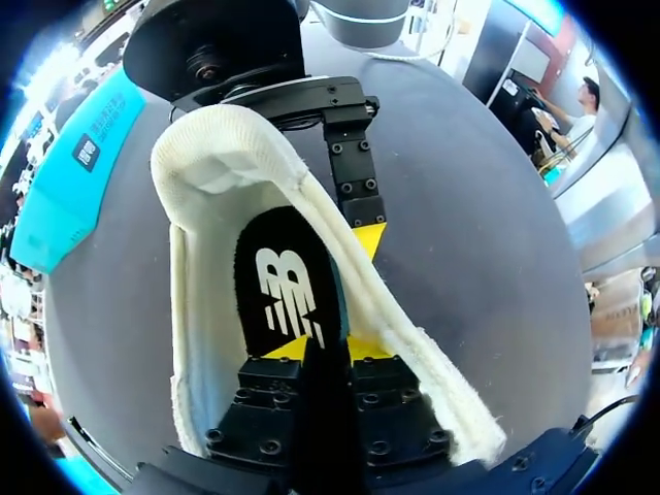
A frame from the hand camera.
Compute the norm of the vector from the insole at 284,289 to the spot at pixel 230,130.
approximately 8.2 centimetres
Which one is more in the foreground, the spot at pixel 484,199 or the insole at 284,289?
the insole at 284,289
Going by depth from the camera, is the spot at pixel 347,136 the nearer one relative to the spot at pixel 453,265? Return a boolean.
true
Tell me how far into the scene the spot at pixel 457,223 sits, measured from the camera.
approximately 16.5 centimetres
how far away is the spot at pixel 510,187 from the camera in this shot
approximately 18.1 centimetres
